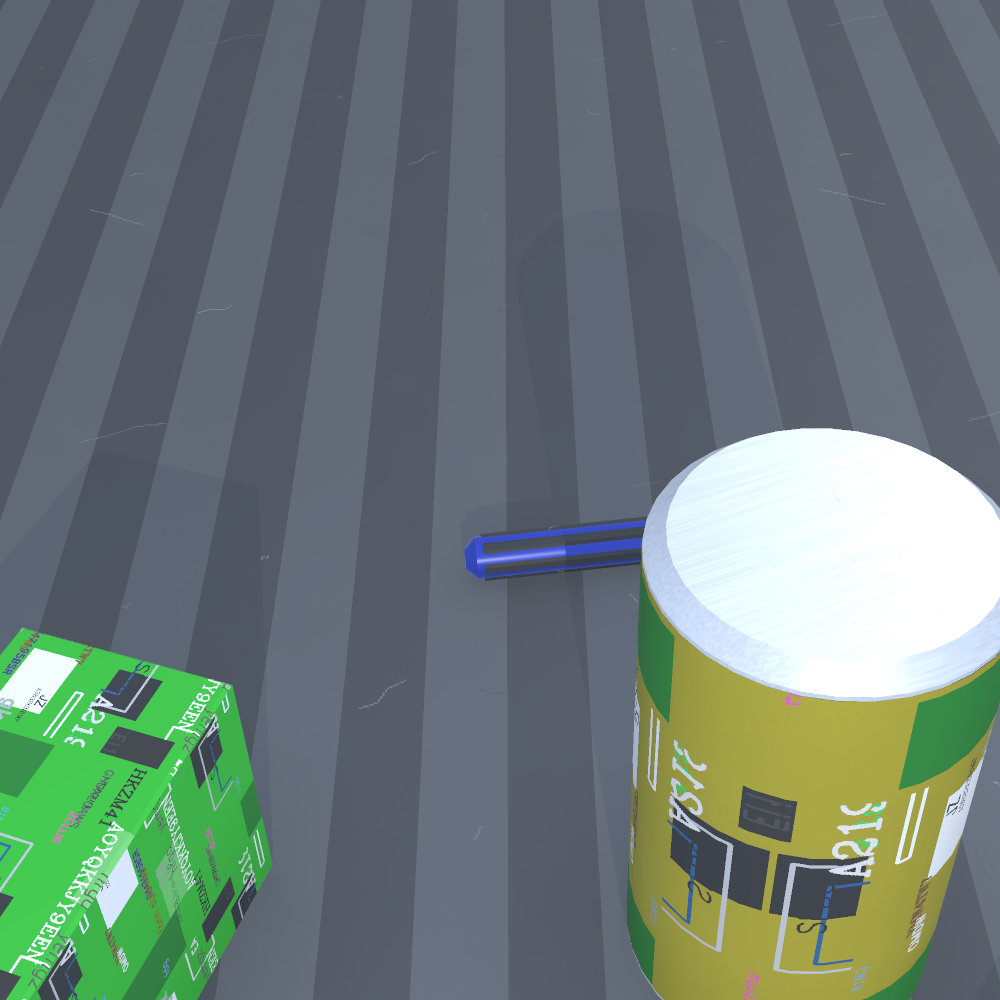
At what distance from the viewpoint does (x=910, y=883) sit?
0.284 m

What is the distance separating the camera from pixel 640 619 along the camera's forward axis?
276 millimetres

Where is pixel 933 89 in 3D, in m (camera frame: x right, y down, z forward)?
(0.179, -0.169, 0.635)

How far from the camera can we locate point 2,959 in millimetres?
273

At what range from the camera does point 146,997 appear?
1.025ft

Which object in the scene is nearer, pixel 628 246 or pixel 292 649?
pixel 292 649

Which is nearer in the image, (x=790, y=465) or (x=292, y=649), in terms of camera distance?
(x=790, y=465)

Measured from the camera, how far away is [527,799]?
0.375 meters

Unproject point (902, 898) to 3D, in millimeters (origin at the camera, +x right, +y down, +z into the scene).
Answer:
(75, 74, 287)

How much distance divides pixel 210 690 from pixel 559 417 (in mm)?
195

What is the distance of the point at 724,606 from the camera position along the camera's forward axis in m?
0.253

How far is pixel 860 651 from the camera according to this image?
24.5 cm

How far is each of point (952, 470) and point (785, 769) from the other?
0.063 meters

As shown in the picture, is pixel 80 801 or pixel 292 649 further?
pixel 292 649

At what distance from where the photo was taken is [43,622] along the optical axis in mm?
425

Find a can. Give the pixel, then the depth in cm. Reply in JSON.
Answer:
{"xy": [807, 715], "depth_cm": 24.7}

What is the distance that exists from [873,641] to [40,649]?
178 millimetres

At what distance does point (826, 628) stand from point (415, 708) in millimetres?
170
